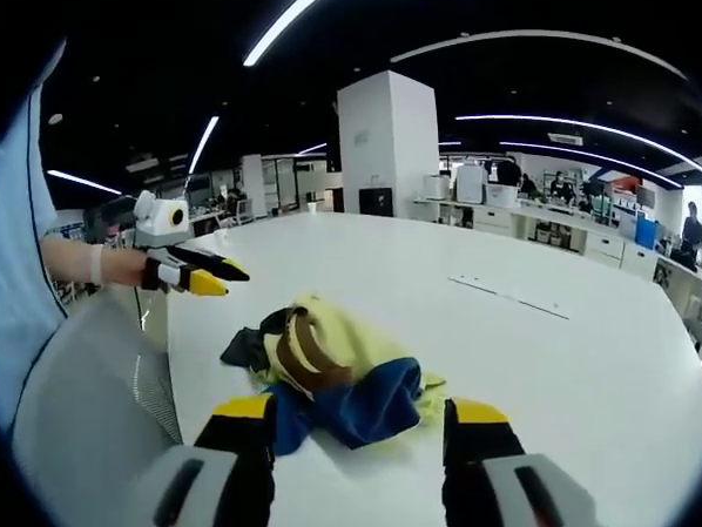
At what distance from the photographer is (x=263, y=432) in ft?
0.23

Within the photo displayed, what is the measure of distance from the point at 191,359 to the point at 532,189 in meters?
6.19

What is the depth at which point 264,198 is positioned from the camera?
5.88 m

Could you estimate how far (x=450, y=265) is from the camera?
0.60 m

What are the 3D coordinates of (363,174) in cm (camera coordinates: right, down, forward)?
(15.7, -117.7, 311.0)

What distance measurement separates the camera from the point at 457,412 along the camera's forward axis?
0.08 meters

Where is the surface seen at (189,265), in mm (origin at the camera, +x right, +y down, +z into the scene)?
(-197, -1, 257)

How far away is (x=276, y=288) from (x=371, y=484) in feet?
1.50

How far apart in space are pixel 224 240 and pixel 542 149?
6.68 metres

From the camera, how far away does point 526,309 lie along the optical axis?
0.37 metres

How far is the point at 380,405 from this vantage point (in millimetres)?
176

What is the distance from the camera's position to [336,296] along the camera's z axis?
1.583 ft

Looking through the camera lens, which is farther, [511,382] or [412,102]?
[412,102]

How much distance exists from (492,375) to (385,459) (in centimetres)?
16.7

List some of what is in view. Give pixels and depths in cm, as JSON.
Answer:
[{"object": "white pillar", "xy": [385, 147], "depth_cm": 276.7}]

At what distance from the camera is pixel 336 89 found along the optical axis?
3.18m

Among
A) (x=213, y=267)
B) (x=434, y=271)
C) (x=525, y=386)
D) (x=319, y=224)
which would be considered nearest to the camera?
(x=525, y=386)

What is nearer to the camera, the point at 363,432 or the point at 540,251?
the point at 363,432
